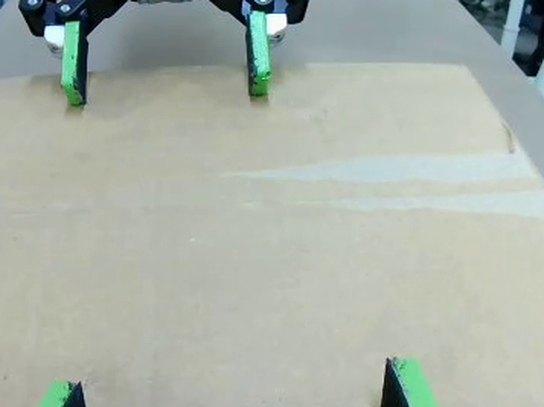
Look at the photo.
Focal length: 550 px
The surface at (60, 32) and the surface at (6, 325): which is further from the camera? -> the surface at (60, 32)
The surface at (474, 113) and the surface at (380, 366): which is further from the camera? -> the surface at (474, 113)
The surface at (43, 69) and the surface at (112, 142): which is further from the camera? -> the surface at (43, 69)
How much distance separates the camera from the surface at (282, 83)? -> 10.8 inches
